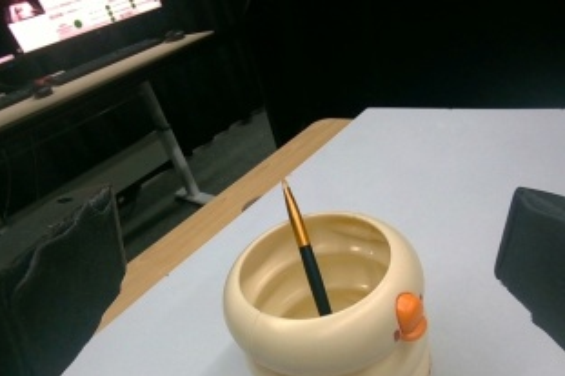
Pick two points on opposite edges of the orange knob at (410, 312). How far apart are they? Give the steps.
Real size ≈ 2.1 cm
Opposite edges: (406, 292), (415, 339)
Size in the image = sqrt((415 - 406)^2 + (339 - 292)^2) = 48 px
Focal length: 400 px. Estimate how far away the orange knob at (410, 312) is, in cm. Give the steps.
Distance from the camera = focal length * real size / size in the image = 400 * 2.1 / 48 = 17.5 cm
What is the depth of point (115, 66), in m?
1.287
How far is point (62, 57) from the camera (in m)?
1.506
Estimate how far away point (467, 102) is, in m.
0.859
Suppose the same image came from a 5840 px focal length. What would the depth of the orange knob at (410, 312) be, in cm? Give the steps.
Distance from the camera = focal length * real size / size in the image = 5840 * 2.1 / 48 = 255.5 cm
